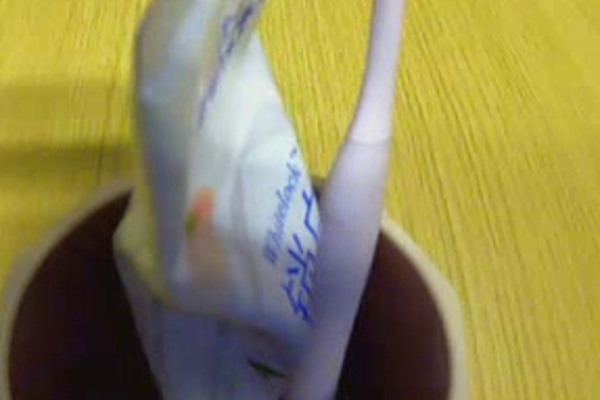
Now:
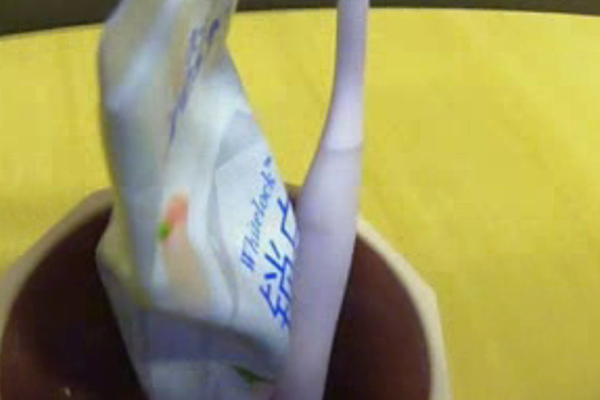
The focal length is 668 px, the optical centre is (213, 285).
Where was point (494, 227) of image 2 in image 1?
out of view
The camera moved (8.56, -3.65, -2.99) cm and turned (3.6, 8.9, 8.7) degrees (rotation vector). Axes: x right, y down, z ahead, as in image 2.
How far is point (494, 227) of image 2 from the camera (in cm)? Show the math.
In image 1: out of view, so can't triangulate
Depth ≈ 30.3 cm
